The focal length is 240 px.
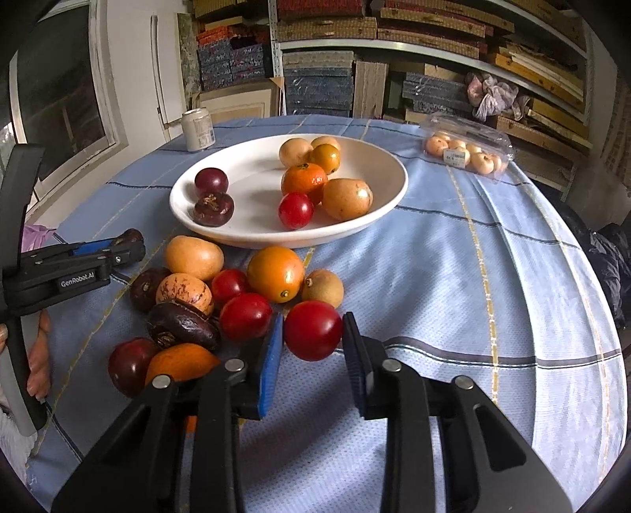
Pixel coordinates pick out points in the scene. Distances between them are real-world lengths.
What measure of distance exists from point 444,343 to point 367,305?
0.060 meters

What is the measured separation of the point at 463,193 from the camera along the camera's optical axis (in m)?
0.270

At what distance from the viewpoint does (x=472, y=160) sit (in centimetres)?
31.9

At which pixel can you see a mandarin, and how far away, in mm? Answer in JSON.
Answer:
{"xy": [303, 181], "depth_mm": 207}

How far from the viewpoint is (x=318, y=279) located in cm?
14.9

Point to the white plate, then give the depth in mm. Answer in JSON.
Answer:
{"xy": [253, 197], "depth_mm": 254}

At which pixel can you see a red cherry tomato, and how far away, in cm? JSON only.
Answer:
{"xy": [312, 330], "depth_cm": 11.0}

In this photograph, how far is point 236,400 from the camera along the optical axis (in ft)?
0.206

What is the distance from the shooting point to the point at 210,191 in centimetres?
22.9

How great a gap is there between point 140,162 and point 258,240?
0.492m

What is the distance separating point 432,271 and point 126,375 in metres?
0.222

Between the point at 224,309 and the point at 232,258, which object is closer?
the point at 224,309

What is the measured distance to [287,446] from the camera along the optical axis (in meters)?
0.098

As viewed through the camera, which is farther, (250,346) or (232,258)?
(232,258)

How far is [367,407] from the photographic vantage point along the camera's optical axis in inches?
2.44

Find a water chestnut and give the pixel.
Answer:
[213, 208]

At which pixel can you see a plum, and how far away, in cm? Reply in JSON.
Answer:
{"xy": [211, 181], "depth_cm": 22.9}

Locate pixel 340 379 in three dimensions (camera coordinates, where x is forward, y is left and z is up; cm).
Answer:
(12.5, -1.7, -6.8)

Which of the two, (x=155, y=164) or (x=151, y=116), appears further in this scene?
(x=151, y=116)

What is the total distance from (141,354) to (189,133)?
453 mm

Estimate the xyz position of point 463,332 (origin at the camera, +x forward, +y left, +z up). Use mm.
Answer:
(139, -105, -50)

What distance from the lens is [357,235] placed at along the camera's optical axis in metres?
0.212
